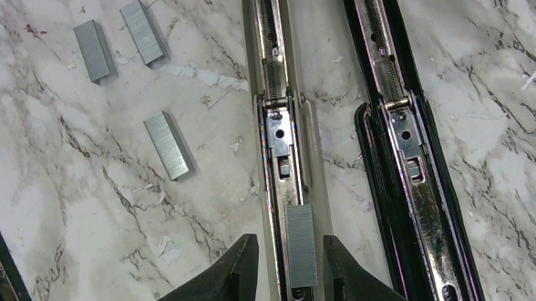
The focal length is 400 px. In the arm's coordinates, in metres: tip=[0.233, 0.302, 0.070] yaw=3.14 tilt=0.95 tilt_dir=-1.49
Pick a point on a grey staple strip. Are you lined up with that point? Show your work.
Grey staple strip: at (299, 222)
Spot straight below the gripper: (301, 239)
Error right in the picture ≈ -0.001 m
Error up in the picture ≈ 0.008 m
Picture right, in the arm's axes = (cos(yaw), sin(yaw)) = (cos(3.14), sin(3.14)) = (-1.000, 0.002)
Picture up, in the arm's axes = (-sin(yaw), cos(yaw)) = (-0.002, -1.000)
Move = error right × picture right + error up × picture up = -0.001 × (-1.000, 0.002) + 0.008 × (-0.002, -1.000) = (0.001, -0.008) m
Target = tip + move = (0.233, 0.302) + (0.001, -0.008) = (0.234, 0.294) m
Length of the move = √(0.001² + (-0.008)²) = 0.008 m
Lined up (within 0.02 m)? 0.008 < 0.02, so yes
